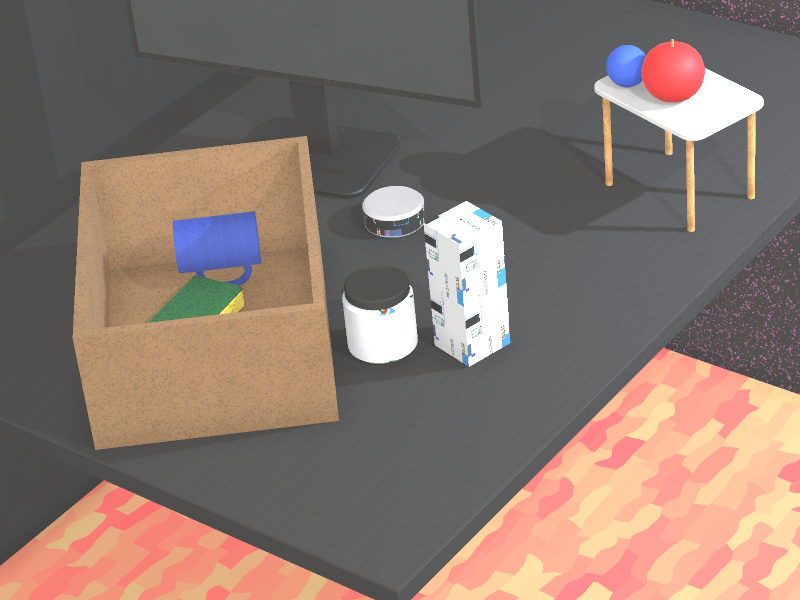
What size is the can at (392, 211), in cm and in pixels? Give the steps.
Actual size ≈ 8.4 cm
Opposite edges: (363, 215), (424, 208)
Apparent size = sqrt((424 - 363)^2 + (215 - 208)^2) = 61 px
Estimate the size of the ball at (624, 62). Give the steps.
Actual size ≈ 5.5 cm
Opposite edges: (622, 86), (627, 45)
Apparent size = sqrt((627 - 622)^2 + (86 - 45)^2) = 41 px
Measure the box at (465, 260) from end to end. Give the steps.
Actual size ≈ 20.2 cm
Opposite edges: (460, 204), (475, 362)
Apparent size = sqrt((475 - 460)^2 + (362 - 204)^2) = 159 px
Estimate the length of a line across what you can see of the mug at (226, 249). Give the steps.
Actual size ≈ 10.8 cm
Opposite edges: (176, 256), (259, 246)
Apparent size = sqrt((259 - 176)^2 + (256 - 246)^2) = 84 px
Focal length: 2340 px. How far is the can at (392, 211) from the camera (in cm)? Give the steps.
Depth = focal length * actual size / apparent size = 2340 * 8.4 / 61 = 322.2 cm
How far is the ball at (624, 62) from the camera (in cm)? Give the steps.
Depth = focal length * actual size / apparent size = 2340 * 5.5 / 41 = 313.9 cm
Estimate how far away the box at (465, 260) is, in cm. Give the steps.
Depth = focal length * actual size / apparent size = 2340 * 20.2 / 159 = 297.3 cm
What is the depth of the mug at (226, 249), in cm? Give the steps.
Depth = focal length * actual size / apparent size = 2340 * 10.8 / 84 = 300.9 cm
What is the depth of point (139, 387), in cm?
281.7
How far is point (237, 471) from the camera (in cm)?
280.7
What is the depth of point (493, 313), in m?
2.926
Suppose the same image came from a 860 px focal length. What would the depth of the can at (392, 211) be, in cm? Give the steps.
Depth = focal length * actual size / apparent size = 860 * 8.4 / 61 = 118.4 cm
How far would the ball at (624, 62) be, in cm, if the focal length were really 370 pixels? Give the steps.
Depth = focal length * actual size / apparent size = 370 * 5.5 / 41 = 49.6 cm
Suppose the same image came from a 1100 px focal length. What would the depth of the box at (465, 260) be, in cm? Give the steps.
Depth = focal length * actual size / apparent size = 1100 * 20.2 / 159 = 139.7 cm
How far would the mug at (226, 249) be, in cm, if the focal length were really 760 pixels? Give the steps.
Depth = focal length * actual size / apparent size = 760 * 10.8 / 84 = 97.7 cm
